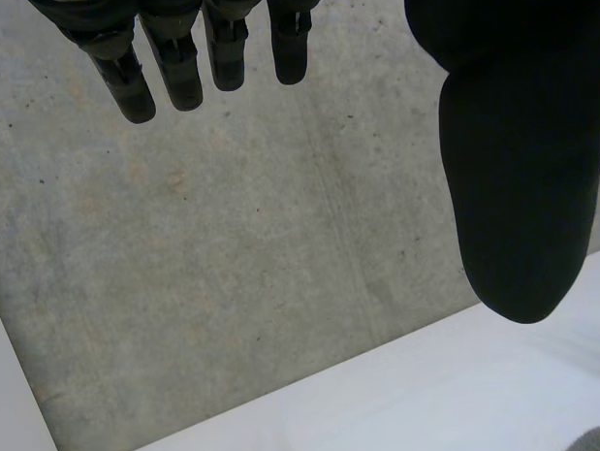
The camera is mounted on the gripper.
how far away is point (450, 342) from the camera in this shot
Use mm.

About 651 millimeters

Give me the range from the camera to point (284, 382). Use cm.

About 69 centimeters

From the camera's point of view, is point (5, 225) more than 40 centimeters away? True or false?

True

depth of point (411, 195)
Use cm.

About 72 centimeters

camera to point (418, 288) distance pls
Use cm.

About 73 centimeters

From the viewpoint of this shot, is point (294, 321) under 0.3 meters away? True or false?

False

